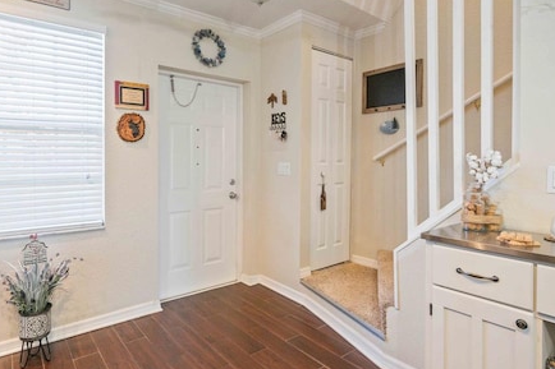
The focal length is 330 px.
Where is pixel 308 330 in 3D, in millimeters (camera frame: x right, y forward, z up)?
(219, 2660, -1081)

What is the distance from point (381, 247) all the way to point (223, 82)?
2260 millimetres

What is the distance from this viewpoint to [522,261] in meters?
1.35

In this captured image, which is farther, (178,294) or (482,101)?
(178,294)

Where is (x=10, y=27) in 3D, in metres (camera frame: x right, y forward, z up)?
(-1.78, 2.01, 1.05)

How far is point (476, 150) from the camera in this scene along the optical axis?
102 inches

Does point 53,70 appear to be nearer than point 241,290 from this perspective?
Yes

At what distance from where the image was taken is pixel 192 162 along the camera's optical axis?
124 inches

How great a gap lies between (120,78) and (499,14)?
288cm

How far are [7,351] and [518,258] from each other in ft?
9.57

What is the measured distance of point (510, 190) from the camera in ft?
5.53

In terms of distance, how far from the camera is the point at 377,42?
332cm

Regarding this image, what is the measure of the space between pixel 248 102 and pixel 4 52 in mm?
2048

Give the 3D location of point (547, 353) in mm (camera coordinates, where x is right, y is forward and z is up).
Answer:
(1010, 1415, -625)

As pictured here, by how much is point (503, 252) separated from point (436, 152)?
682 millimetres

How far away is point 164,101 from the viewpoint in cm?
292

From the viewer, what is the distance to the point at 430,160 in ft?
6.38

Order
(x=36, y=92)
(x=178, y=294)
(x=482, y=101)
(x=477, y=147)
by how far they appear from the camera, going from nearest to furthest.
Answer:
(x=482, y=101)
(x=36, y=92)
(x=477, y=147)
(x=178, y=294)

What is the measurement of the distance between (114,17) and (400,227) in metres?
3.10

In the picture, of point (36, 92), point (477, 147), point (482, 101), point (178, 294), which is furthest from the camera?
point (178, 294)

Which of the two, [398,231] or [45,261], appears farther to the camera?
[398,231]

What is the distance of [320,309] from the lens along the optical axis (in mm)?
2875

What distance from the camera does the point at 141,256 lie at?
2724 mm
